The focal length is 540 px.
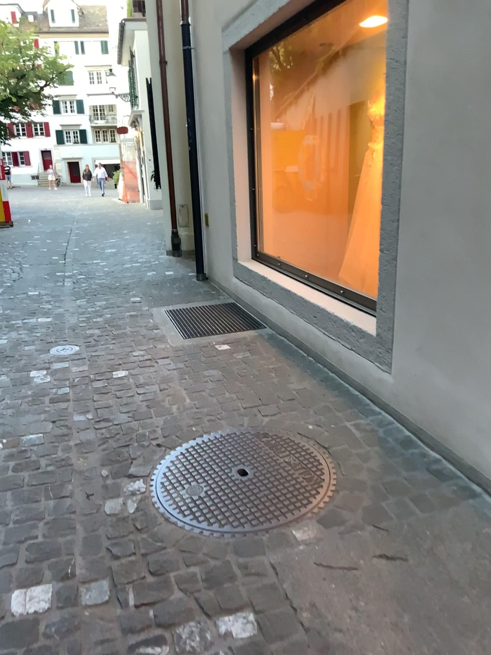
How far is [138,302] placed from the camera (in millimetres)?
4902

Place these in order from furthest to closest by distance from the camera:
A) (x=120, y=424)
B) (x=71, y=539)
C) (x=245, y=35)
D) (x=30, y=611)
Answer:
1. (x=245, y=35)
2. (x=120, y=424)
3. (x=71, y=539)
4. (x=30, y=611)

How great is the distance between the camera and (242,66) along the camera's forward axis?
439 centimetres

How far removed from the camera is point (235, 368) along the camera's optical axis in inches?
129

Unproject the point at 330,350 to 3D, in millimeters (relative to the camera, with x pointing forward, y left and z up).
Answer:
(3109, -489, -173)

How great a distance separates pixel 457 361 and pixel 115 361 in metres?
2.20

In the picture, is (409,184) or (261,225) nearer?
(409,184)

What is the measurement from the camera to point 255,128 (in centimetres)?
448

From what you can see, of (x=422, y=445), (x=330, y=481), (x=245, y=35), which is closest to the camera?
(x=330, y=481)

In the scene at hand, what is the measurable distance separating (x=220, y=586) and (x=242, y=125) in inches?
149

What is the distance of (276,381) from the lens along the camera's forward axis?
121 inches

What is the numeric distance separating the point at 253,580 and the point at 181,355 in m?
2.05

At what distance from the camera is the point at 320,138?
496cm

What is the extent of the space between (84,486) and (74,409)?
0.75m

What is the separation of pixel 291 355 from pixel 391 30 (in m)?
1.92

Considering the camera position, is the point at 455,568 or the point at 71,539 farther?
the point at 71,539

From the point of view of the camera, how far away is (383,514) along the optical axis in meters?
1.88

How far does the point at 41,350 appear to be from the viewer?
370cm

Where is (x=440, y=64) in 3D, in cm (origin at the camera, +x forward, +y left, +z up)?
(192, -69, 91)

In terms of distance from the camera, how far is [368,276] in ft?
13.5

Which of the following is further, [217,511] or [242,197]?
[242,197]

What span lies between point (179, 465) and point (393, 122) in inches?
65.5

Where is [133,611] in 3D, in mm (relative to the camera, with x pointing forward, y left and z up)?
(1523, 312, -816)
